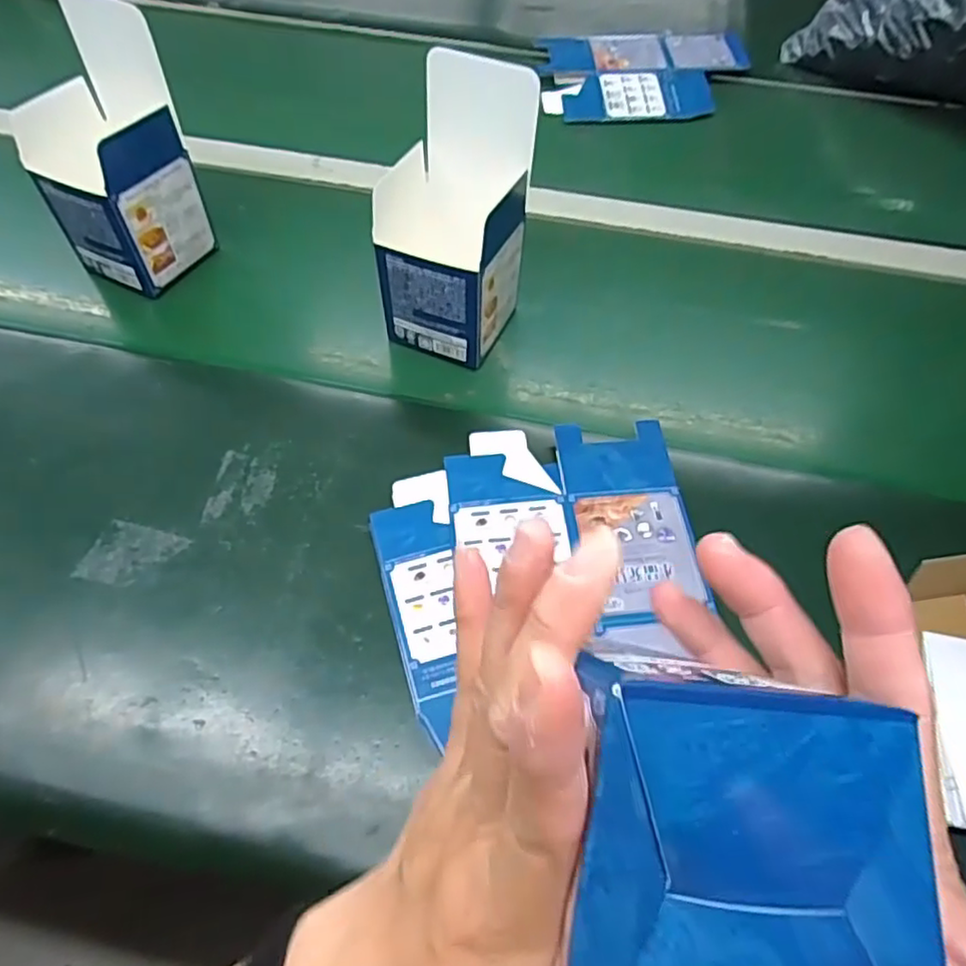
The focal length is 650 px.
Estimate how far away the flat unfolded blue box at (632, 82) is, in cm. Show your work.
Edge pixels: (539, 73), (749, 66)
Physical span ≈ 23.8 cm
Span in pixels = sqrt((749 - 539)^2 + (73 - 66)^2) = 210 px
Distance = focal length * physical span / span in pixels = 650 * 23.8 / 210 = 73.7 cm
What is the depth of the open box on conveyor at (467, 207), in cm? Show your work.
Edge pixels: (467, 53), (432, 355)
Physical span ≈ 22.1 cm
Span in pixels = sqrt((467 - 432)^2 + (355 - 53)^2) = 304 px
Distance = focal length * physical span / span in pixels = 650 * 22.1 / 304 = 47.3 cm
